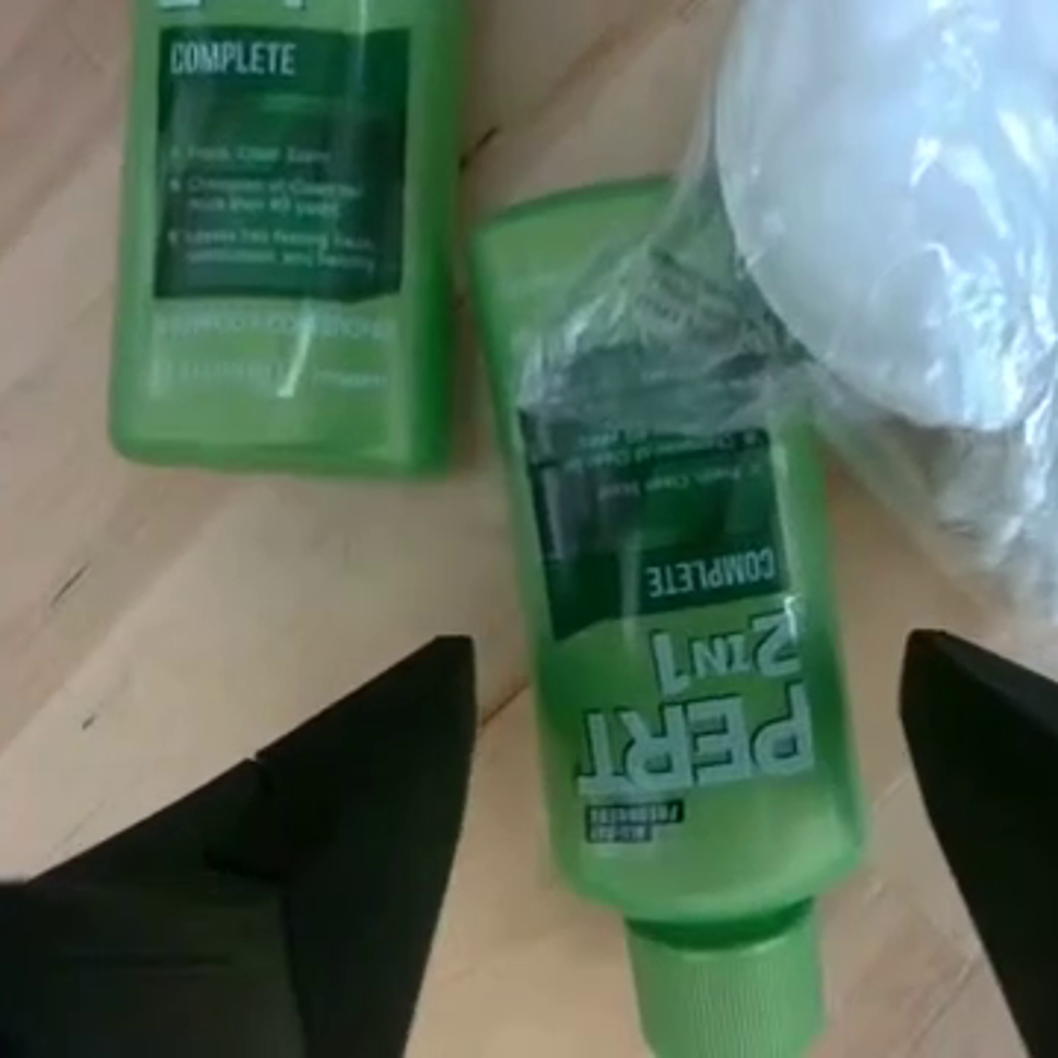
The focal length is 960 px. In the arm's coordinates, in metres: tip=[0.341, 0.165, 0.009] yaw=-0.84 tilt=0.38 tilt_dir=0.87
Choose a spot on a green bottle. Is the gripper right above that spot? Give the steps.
Green bottle: at (668, 621)
Where the gripper would land: (710, 687)
Gap right in the picture ≈ -0.005 m
Gap up in the picture ≈ 0.008 m
Picture right, in the arm's axes = (cos(yaw), sin(yaw)) = (cos(-0.84), sin(-0.84)) = (0.667, -0.745)
Picture up, in the arm's axes = (-sin(yaw), cos(yaw)) = (0.745, 0.667)
Move = gap right × picture right + gap up × picture up = -0.005 × (0.667, -0.745) + 0.008 × (0.745, 0.667) = (0.003, 0.009) m
Target = tip + move = (0.341, 0.165) + (0.003, 0.009) = (0.344, 0.174) m
Distance to move = √(0.003² + 0.009²) = 0.009 m
Lined up (within 0.02 m)? 0.009 < 0.02, so yes
